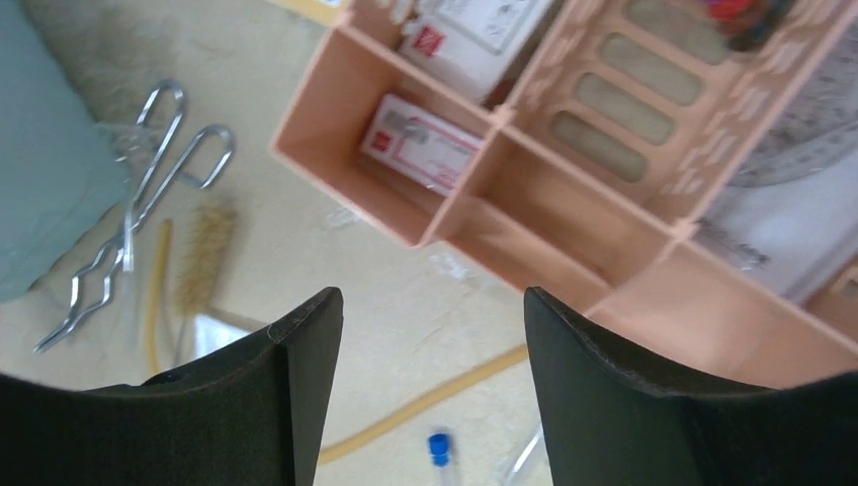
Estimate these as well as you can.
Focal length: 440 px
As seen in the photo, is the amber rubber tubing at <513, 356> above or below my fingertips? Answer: Below
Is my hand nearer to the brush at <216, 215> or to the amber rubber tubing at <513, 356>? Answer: The amber rubber tubing
